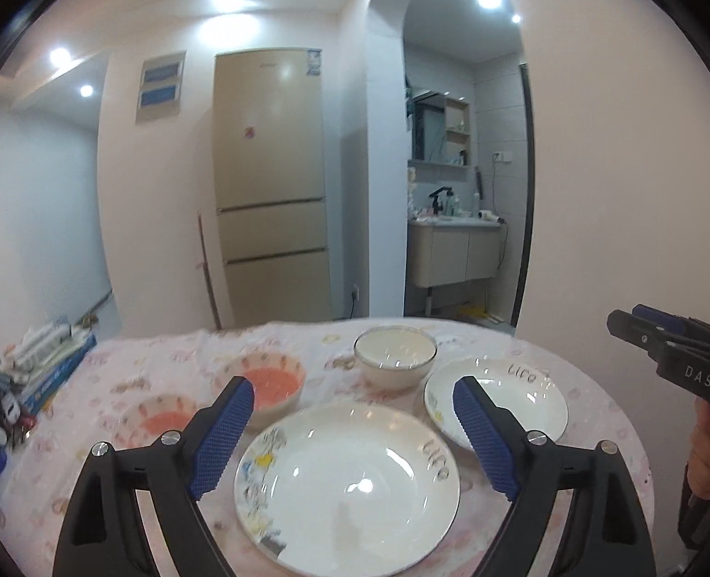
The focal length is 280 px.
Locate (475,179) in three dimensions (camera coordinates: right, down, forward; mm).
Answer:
(1023, -940, 2138)

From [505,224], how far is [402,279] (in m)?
0.91

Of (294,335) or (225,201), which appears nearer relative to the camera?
(294,335)

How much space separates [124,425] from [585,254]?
82.4 cm

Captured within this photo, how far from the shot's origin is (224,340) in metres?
0.53

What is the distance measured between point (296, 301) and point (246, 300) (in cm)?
25.4

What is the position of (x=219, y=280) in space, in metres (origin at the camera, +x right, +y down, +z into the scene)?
(-0.766, -0.053, 1.473)

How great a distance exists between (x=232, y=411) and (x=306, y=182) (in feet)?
4.23

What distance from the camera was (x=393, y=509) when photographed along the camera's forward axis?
0.20 metres

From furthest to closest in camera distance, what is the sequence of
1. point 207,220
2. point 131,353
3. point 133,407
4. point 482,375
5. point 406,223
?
point 406,223
point 207,220
point 131,353
point 482,375
point 133,407

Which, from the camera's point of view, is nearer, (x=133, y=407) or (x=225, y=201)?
(x=133, y=407)

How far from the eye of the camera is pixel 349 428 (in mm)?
291

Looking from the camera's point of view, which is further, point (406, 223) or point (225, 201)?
point (406, 223)

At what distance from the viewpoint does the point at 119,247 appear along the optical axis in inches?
53.17

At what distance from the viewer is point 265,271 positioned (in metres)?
1.30

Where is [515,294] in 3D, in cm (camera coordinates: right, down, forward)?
(127.8, 3.5, 199.4)

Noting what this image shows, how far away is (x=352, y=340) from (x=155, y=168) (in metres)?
1.69

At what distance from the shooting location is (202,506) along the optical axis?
0.614 ft

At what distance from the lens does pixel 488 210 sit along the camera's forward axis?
6.705 feet

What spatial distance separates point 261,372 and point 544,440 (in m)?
0.37

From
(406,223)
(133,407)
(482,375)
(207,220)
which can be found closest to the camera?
(133,407)

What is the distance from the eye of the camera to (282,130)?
44.40 inches

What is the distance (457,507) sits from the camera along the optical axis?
0.17 m
